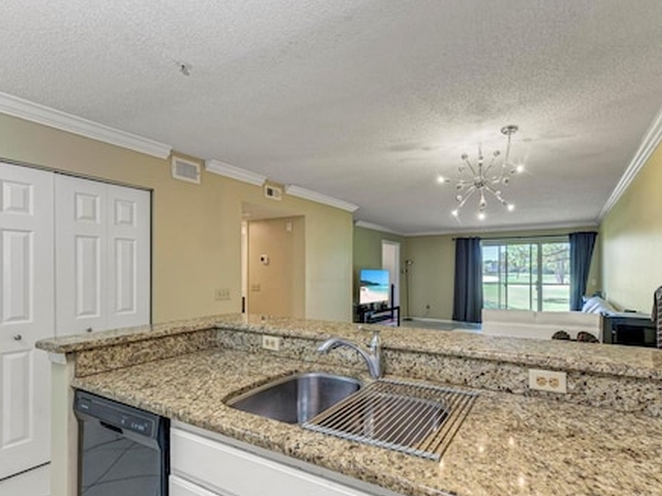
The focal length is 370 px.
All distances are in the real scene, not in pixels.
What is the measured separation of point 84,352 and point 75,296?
1.53 metres

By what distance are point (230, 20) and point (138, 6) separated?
1.11 ft

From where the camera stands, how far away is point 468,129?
8.50ft

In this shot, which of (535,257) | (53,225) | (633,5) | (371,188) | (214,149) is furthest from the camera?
(535,257)

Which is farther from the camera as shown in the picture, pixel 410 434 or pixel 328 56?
pixel 328 56

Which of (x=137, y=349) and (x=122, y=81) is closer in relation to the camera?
(x=137, y=349)

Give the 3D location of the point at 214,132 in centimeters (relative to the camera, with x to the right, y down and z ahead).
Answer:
(-83, -85, 302)

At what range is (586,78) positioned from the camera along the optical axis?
5.97ft

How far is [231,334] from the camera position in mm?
1977

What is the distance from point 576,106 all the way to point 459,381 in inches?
77.2

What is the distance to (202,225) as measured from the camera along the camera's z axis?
3727 mm

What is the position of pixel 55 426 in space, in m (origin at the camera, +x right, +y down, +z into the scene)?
(-1.04, 0.71, 1.59)

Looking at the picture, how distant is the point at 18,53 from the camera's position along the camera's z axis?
2119 mm

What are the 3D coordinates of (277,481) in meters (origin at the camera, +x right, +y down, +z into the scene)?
(-0.13, 0.59, 0.93)

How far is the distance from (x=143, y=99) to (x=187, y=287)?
5.39 ft

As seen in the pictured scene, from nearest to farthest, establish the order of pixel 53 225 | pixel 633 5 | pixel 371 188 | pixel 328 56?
pixel 633 5 < pixel 328 56 < pixel 53 225 < pixel 371 188

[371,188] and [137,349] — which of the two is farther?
[371,188]

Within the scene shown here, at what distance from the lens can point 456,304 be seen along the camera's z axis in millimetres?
8177

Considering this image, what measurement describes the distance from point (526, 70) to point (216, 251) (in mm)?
3059

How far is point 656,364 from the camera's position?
35.2 inches

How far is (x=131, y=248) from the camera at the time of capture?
321cm

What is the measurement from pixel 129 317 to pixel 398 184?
9.58 ft

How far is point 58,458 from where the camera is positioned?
1.56 meters
